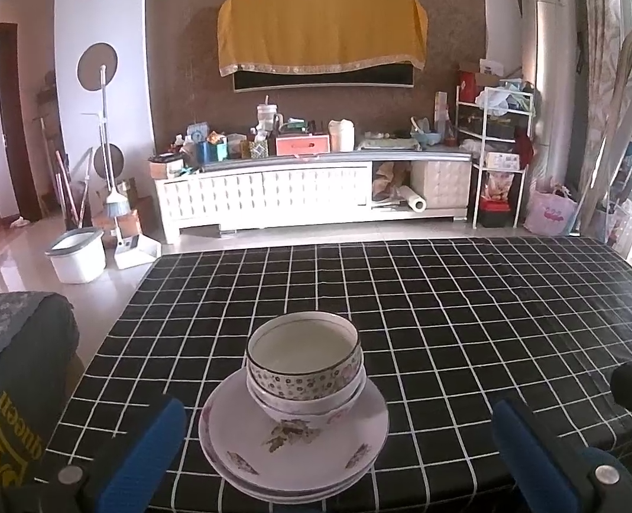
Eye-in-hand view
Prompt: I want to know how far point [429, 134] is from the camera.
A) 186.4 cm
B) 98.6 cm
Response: A)

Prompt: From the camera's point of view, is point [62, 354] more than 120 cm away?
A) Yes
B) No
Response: B)

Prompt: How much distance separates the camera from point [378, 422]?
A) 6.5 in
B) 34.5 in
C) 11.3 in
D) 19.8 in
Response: C)

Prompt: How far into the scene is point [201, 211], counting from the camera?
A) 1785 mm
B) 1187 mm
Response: A)

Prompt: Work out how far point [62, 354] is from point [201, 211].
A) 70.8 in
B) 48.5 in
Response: B)

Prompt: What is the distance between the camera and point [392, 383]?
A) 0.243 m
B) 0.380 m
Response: B)

